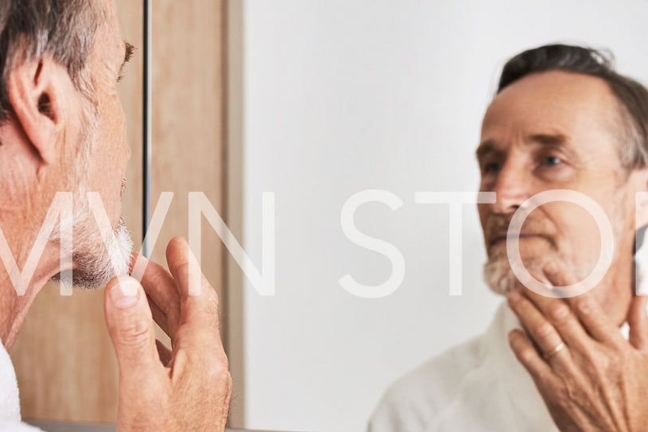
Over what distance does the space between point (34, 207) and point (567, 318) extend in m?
0.50

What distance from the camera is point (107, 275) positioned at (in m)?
1.01

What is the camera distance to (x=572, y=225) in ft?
2.62

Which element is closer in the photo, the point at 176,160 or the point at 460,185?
the point at 460,185

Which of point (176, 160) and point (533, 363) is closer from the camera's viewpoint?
point (533, 363)

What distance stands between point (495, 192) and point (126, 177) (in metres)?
0.45

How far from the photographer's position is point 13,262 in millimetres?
779

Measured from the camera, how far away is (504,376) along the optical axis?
2.75 feet

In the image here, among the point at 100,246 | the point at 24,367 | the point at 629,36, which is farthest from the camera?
the point at 24,367

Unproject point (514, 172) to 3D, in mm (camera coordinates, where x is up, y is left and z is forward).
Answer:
(42, -183, 833)

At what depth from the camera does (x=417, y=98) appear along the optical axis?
2.90 ft

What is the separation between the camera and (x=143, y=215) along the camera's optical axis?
105cm

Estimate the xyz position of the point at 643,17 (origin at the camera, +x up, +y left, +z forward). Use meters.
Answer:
(0.18, -0.29, 0.79)

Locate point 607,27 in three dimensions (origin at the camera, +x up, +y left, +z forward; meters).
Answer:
(0.17, -0.26, 0.80)

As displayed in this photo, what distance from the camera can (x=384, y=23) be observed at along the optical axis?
91 cm

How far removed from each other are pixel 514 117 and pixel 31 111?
0.44 m

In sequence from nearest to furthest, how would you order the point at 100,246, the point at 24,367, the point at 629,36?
the point at 629,36, the point at 100,246, the point at 24,367

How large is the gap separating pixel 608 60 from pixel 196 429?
550 mm

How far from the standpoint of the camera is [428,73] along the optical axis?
0.88 m

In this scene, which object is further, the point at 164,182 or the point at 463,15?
the point at 164,182

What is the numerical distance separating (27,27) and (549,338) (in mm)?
542

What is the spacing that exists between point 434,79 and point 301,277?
0.26 m

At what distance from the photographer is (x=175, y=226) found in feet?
3.39
